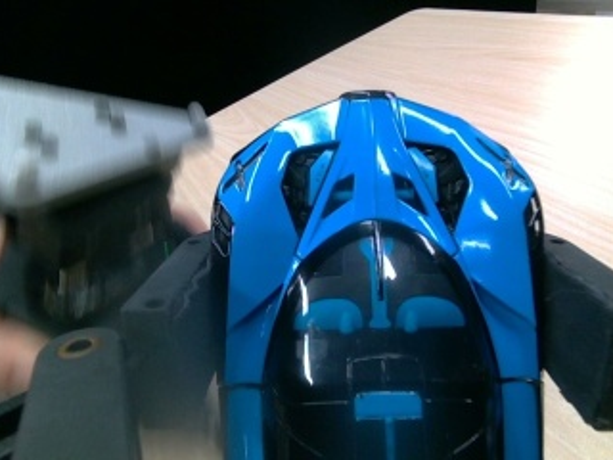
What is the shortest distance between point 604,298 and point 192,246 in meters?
0.076

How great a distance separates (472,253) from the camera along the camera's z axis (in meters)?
0.071

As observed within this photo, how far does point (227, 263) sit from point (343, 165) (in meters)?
0.028

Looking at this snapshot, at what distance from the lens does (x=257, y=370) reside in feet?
0.233

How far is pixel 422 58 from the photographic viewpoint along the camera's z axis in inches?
18.81

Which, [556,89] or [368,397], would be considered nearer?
[368,397]

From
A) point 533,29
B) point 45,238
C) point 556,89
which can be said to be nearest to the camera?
point 45,238

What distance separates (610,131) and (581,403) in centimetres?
28.3

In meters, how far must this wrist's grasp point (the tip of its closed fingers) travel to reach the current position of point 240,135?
0.393

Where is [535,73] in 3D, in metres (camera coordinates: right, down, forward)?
(0.212, -0.144, 0.370)

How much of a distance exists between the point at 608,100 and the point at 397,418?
349 mm

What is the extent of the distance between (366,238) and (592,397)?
4.7 centimetres

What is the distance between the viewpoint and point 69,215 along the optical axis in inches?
5.53

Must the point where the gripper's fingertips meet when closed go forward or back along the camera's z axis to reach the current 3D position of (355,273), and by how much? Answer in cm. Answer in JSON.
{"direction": "back", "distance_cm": 4.1}

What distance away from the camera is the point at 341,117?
79 millimetres

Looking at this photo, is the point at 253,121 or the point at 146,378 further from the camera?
the point at 253,121

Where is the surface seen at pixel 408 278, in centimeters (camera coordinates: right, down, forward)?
(1.7, 0.8, 7.0)

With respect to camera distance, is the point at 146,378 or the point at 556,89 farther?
the point at 556,89

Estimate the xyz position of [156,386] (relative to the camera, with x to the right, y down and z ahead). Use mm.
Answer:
(-23, 24, 65)

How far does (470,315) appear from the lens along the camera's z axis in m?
0.069

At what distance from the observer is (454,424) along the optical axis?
6.7 cm

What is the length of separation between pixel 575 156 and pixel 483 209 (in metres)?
0.253

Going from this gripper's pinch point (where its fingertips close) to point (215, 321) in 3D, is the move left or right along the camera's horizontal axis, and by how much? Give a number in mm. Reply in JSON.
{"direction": "left", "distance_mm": 33}

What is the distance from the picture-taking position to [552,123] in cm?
30.7

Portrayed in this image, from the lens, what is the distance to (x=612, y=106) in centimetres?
29.9

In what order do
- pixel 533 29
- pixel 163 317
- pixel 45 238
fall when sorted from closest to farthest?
pixel 163 317 < pixel 45 238 < pixel 533 29

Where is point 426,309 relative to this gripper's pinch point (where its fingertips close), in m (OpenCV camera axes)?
(0.004, 0.005, -0.042)
